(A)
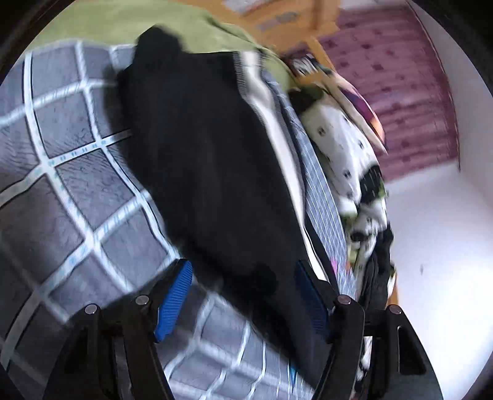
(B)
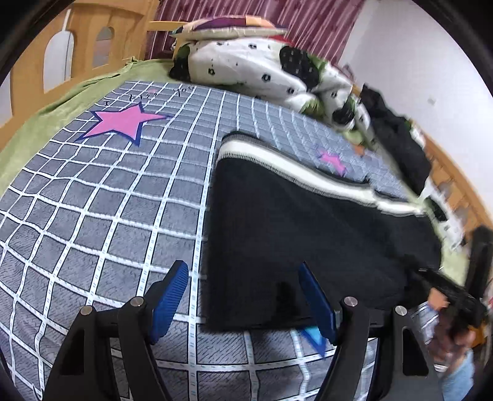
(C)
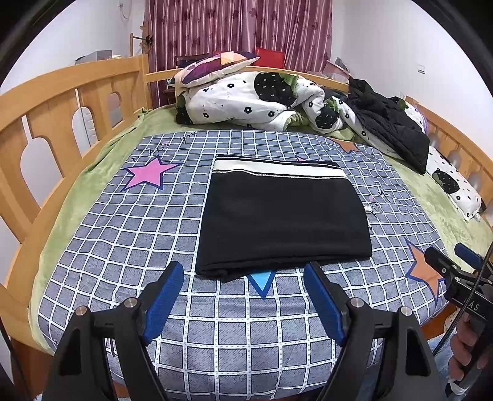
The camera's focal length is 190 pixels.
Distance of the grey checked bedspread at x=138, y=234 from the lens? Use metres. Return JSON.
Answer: {"value_m": 0.324}
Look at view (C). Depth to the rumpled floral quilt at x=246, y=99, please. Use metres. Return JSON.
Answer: {"value_m": 0.596}
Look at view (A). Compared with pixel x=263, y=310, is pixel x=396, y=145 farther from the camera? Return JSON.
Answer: {"value": true}
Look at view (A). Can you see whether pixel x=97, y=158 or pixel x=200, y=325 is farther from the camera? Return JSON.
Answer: {"value": "pixel x=200, y=325"}
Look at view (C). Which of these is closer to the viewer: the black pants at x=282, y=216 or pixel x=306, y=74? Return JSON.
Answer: {"value": "black pants at x=282, y=216"}
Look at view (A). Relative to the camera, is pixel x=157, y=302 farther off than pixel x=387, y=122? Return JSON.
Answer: {"value": false}
